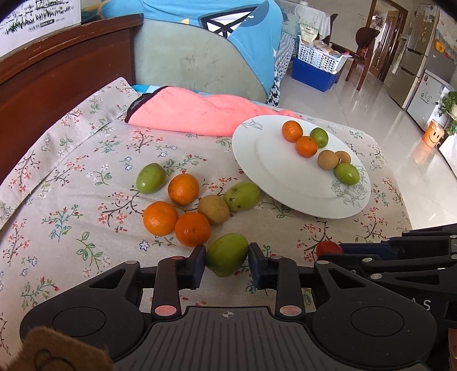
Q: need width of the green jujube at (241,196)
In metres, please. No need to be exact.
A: 0.04 metres.
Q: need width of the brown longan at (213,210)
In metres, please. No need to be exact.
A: 0.03 metres.
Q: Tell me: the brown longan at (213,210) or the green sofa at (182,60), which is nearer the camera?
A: The brown longan.
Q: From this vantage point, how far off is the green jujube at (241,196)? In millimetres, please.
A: 199 millimetres.
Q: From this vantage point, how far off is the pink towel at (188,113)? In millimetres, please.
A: 296 millimetres.
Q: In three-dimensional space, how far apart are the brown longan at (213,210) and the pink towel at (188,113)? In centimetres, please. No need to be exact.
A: 18 centimetres.
